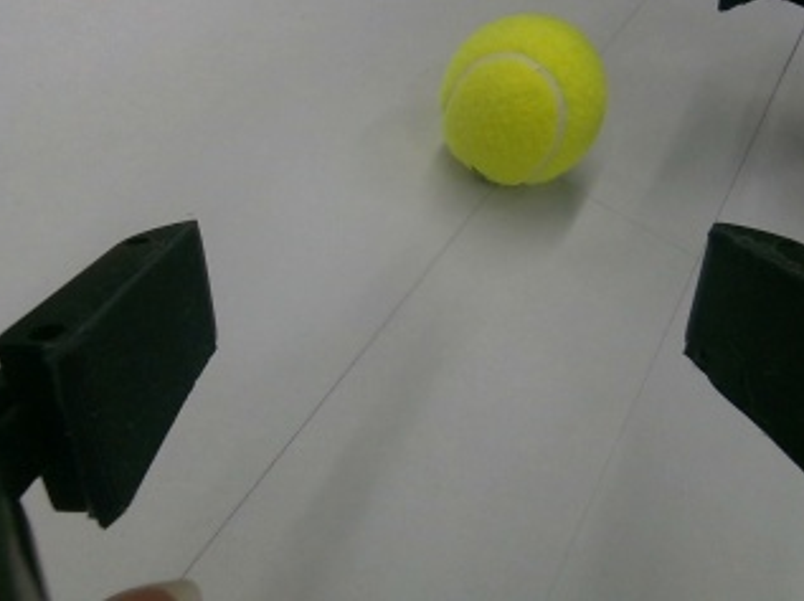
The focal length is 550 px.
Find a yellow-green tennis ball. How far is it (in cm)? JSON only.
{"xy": [521, 100], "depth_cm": 19.7}
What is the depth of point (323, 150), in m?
0.243
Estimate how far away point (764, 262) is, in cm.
6.9
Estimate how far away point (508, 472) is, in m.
0.182
